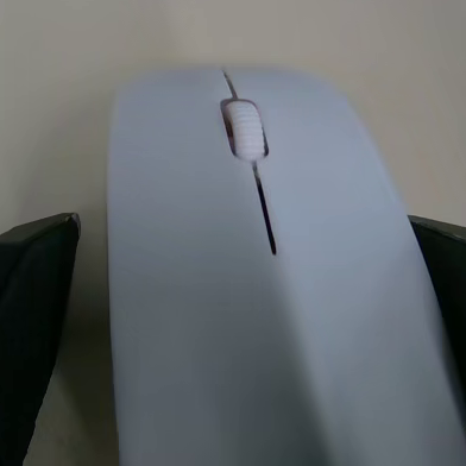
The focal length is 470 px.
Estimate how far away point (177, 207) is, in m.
0.084
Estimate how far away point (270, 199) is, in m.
0.085
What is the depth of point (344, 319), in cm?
7.4
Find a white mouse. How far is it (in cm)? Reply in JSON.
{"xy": [278, 329], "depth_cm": 7.1}
